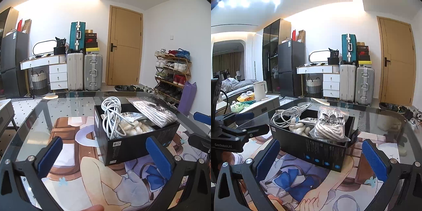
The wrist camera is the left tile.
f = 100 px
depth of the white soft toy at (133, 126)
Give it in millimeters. 174 mm
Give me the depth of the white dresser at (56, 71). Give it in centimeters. 158.1 cm
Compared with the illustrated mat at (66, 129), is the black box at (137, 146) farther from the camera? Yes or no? no
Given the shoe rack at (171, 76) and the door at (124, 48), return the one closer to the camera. the shoe rack
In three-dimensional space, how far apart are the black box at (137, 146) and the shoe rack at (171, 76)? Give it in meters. 1.706 m
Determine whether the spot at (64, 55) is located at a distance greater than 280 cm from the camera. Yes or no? no
